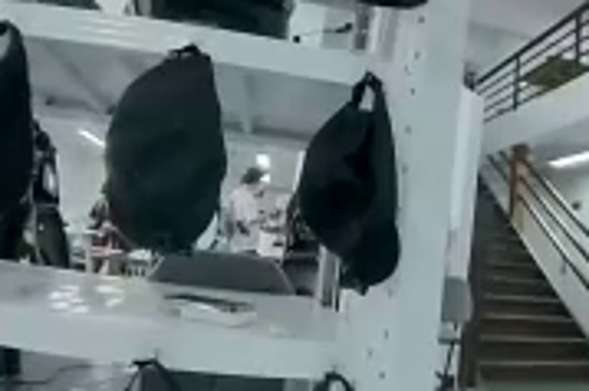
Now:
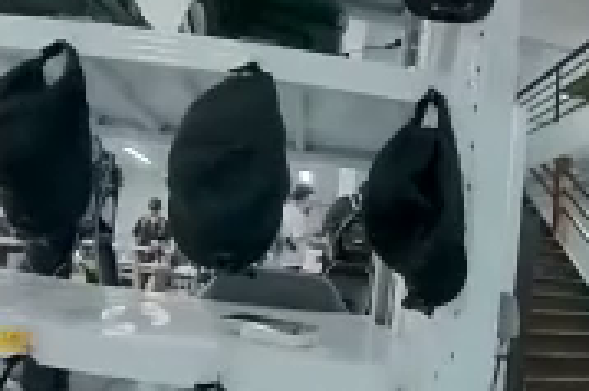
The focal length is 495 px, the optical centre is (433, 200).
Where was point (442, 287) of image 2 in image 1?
[375, 267]
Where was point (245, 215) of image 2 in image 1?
[180, 195]
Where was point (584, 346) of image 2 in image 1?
[537, 331]
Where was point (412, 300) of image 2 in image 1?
[347, 279]
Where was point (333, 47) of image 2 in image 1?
[280, 31]
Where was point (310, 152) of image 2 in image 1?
[260, 135]
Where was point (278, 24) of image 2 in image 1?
[224, 7]
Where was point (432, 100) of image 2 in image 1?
[369, 83]
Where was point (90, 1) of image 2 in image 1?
out of view
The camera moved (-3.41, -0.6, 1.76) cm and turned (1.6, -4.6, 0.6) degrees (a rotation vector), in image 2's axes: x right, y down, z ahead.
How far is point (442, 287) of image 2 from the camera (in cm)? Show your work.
In image 1: (375, 267)
Lens distortion: small
Corrected for the turn = (375, 267) rotated by (-1.6, 4.6, -0.6) degrees = (416, 281)
Disparity in x = 416 − 442 = -26 px
Pixels from centre = 416 − 433 = -17 px
Depth = (focal length × move right − pixels from centre × move ahead) ÷ disparity = (495 × (-3.41) − (-17) × 1.76) ÷ (-26) = (-1687.95 − (-29.92)) ÷ (-26) = -1658.03 ÷ (-26) = 63.8 cm
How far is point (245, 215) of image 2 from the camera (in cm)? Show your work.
In image 1: (180, 195)
Lens distortion: too large to triangulate
Depth ≈ 55.1 cm
